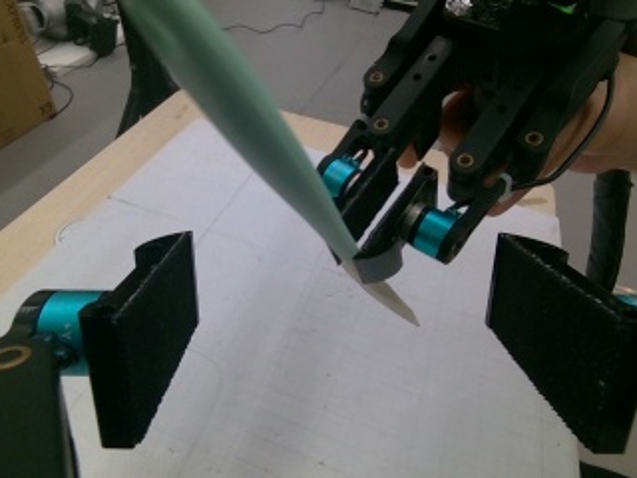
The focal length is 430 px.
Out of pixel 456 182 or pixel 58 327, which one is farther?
pixel 456 182

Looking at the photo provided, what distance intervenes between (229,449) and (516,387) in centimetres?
24.2

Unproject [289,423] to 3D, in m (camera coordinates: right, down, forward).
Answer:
(-0.022, 0.142, 0.332)

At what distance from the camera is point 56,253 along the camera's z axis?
423 millimetres

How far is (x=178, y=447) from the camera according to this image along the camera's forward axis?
12.25 inches

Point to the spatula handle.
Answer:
[259, 150]

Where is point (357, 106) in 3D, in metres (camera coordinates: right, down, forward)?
(0.168, -0.581, 1.906)

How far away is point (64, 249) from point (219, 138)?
249 mm

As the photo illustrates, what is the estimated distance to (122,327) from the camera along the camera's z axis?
0.218 ft

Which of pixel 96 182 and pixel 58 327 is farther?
pixel 96 182

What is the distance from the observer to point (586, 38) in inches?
5.81

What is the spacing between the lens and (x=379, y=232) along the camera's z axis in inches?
5.71

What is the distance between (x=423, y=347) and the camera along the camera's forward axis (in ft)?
1.279

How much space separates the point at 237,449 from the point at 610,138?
0.980 feet

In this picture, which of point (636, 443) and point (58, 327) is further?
point (636, 443)

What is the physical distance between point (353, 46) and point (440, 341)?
226.6 centimetres

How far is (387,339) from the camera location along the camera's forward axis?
0.393 m

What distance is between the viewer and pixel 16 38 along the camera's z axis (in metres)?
1.434
